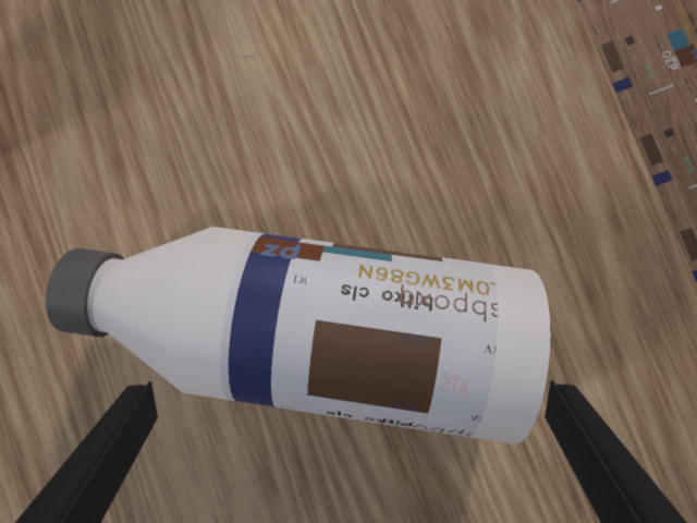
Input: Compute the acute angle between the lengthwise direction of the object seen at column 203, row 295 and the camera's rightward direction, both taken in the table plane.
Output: 8°
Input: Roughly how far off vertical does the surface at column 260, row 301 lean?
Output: 76°
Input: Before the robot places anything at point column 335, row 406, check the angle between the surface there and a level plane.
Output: 51°
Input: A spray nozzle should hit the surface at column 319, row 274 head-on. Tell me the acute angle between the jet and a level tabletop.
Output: 53°
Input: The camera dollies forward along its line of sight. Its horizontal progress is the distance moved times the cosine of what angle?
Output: 86°
